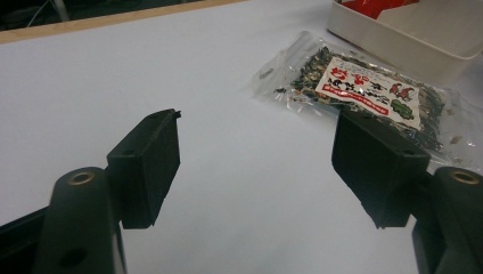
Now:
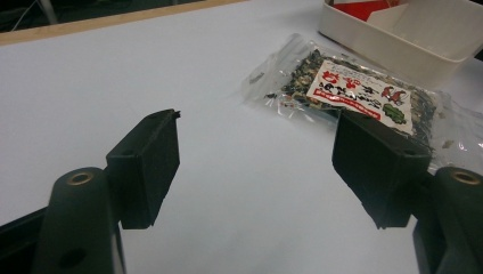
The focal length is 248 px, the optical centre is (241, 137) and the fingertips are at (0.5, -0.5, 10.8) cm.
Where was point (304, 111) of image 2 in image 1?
[313, 105]
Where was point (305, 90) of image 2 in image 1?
[314, 86]
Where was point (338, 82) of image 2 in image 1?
[347, 79]
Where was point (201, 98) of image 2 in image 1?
[210, 93]
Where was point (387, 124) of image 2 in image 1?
[395, 120]
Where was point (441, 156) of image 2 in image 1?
[448, 152]
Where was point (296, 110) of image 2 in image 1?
[305, 104]
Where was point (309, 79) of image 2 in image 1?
[318, 75]
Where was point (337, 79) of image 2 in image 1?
[346, 75]
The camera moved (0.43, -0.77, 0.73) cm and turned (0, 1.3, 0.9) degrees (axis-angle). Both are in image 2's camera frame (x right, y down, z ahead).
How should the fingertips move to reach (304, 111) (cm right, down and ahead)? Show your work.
Same point in image 1: (313, 105)
Lens distortion: small
Corrected for the turn = (313, 105) rotated by (0, -1.3, -0.9) degrees = (306, 104)
Disparity in y = 104 − 111 = -7 px, too small to triangulate
Depth ≈ 27.0 cm
Right of the camera = (x − centre x) × depth / focal length = (304 − 241) × 27.0 / 248 = 6.9 cm
Down from the camera = (y − centre y) × depth / focal length = (111 − 137) × 27.0 / 248 = -2.8 cm
From the fingertips = (right, down, depth) − fingertips = (6.9, -2.8, 27.0) − (0.5, -0.5, 10.8) = (6.4, -2.3, 16.2) cm
Would the fingertips close on that exact spot? no
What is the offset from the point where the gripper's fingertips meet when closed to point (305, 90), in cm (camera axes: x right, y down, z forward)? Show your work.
Same point in image 1: (314, 86)
Lens distortion: small
Corrected for the turn = (314, 86) rotated by (0, -1.3, -0.9) degrees = (307, 85)
Disparity in y = 85 − 90 = -5 px, too small to triangulate
Depth ≈ 29.3 cm
Right of the camera = (x − centre x) × depth / focal length = (305 − 241) × 29.3 / 248 = 7.6 cm
Down from the camera = (y − centre y) × depth / focal length = (90 − 137) × 29.3 / 248 = -5.6 cm
From the fingertips = (right, down, depth) − fingertips = (7.6, -5.6, 29.3) − (0.5, -0.5, 10.8) = (7.1, -5.1, 18.5) cm
Would the fingertips close on that exact spot? no
